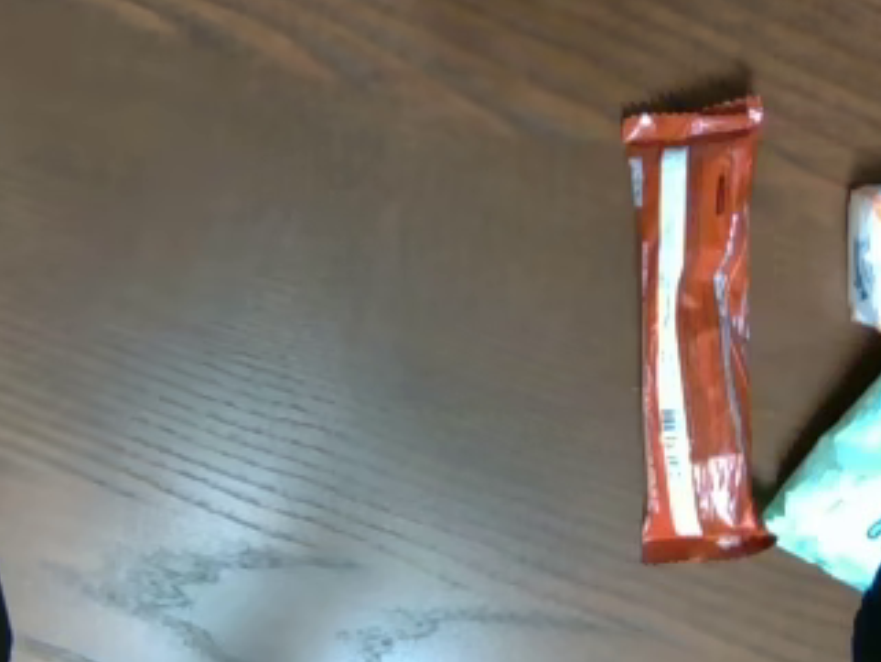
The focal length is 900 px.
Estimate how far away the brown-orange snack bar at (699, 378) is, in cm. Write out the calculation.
Actual size ≈ 17.7 cm
Endpoints: (692, 115), (704, 560)
Size in the image = sqrt((704 - 692)^2 + (560 - 115)^2) = 445 px
Depth = focal length * actual size / size in the image = 900 * 17.7 / 445 = 35.8 cm
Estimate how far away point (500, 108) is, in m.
0.349
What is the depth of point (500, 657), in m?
0.369
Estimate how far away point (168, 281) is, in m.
0.353
